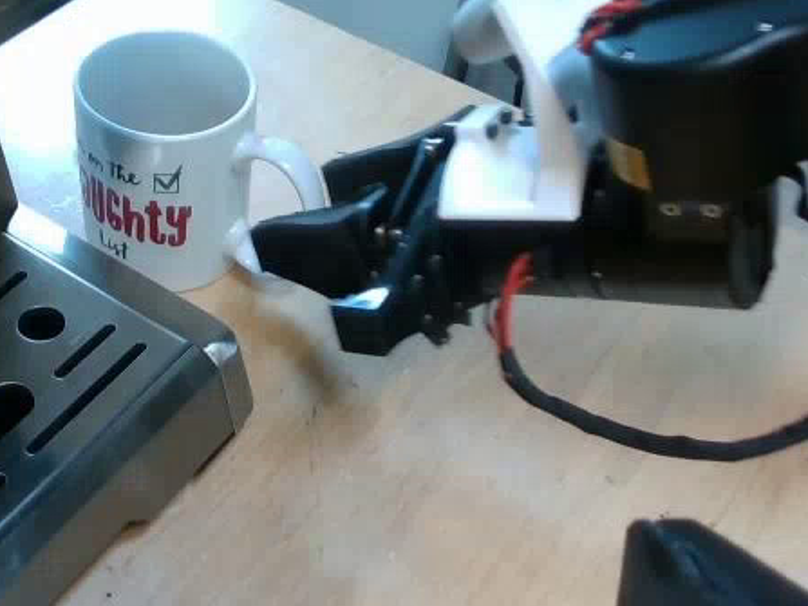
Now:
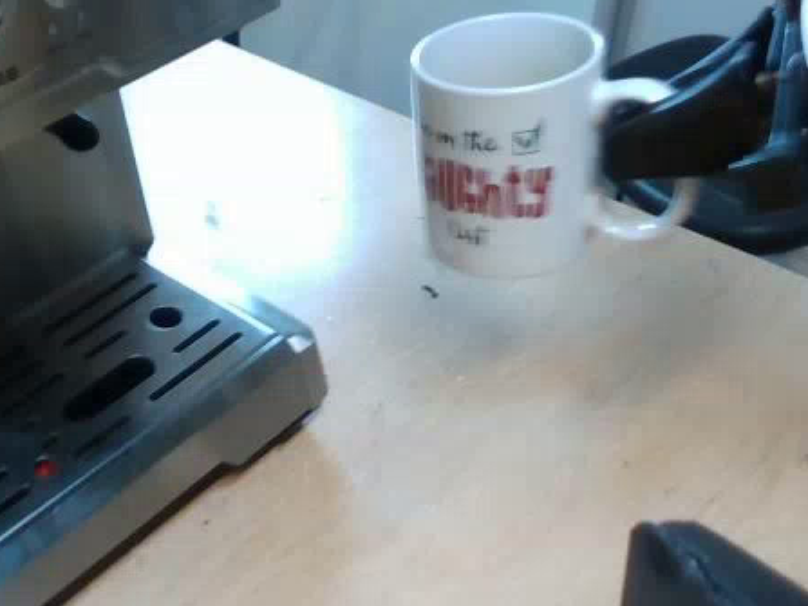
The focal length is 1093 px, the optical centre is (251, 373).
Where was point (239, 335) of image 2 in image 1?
[142, 348]
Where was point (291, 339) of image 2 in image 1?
[209, 348]
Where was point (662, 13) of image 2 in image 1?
out of view
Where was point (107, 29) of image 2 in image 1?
out of view
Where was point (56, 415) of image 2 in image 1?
out of view
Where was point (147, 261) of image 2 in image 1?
[10, 236]
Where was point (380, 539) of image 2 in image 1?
[331, 604]
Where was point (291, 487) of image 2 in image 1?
[214, 536]
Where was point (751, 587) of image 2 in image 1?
on the gripper
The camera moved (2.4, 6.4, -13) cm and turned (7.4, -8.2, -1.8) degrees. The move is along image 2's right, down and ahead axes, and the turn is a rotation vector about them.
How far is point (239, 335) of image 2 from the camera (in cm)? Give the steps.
Same point in image 1: (142, 348)
Lens distortion: small
Without the rotation = (142, 348) rotated by (-7.4, 8.2, 1.8) degrees = (297, 489)
Disparity in y = 489 - 335 = 154 px
Pixels from centre = 489 - 373 = 116 px
Depth = (focal length * move down - pixels from centre * move ahead) / disparity = (1093 * 6.4 - 116 * (-13)) / 154 = (6995.2 - (-1508)) / 154 = 8503.2 / 154 = 55.2 cm
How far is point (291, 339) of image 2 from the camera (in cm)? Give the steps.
Same point in image 1: (209, 348)
Lens distortion: small
Without the rotation = (209, 348) rotated by (-7.4, 8.2, 1.8) degrees = (365, 491)
Disparity in y = 491 - 339 = 152 px
Pixels from centre = 491 - 373 = 118 px
Depth = (focal length * move down - pixels from centre * move ahead) / disparity = (1093 * 6.4 - 118 * (-13)) / 152 = (6995.2 - (-1534)) / 152 = 8529.2 / 152 = 56.1 cm
